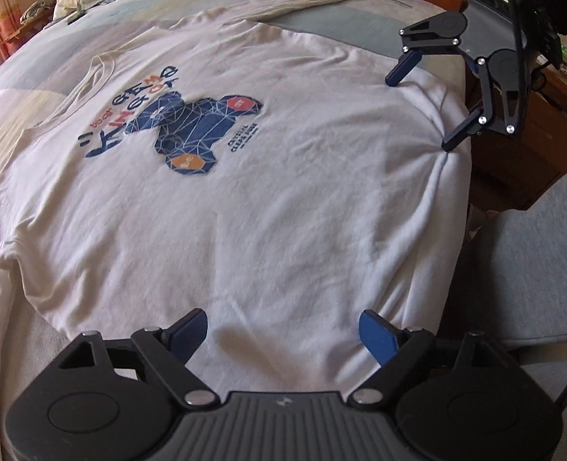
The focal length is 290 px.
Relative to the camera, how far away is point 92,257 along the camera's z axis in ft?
0.560

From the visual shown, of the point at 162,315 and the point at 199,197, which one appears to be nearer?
the point at 162,315

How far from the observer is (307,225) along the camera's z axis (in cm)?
18.2

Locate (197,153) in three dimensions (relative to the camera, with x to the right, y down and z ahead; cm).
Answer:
(-6.8, -6.2, 21.4)

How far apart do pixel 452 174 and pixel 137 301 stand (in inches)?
10.19

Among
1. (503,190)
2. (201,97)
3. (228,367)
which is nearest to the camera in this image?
(228,367)

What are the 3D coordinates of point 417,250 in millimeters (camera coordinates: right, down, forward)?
(89, 13, 175)

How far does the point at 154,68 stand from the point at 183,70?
0.148 ft

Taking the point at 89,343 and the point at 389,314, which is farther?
the point at 389,314

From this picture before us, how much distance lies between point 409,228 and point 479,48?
200 mm

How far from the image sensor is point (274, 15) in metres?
0.356

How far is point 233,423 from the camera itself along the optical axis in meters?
0.050

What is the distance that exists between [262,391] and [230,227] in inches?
4.01

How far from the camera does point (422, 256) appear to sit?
174 millimetres

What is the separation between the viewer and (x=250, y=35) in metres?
0.308

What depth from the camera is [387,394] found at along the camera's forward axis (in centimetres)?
5.8

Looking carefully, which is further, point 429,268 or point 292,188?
point 292,188

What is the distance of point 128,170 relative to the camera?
8.20 inches

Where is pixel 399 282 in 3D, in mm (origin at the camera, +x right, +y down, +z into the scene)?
(72, 32, 164)

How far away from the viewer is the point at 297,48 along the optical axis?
0.306 metres

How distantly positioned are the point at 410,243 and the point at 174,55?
343 mm

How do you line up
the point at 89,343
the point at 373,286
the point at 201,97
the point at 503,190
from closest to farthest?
1. the point at 89,343
2. the point at 373,286
3. the point at 201,97
4. the point at 503,190

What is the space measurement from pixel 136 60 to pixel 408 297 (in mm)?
418
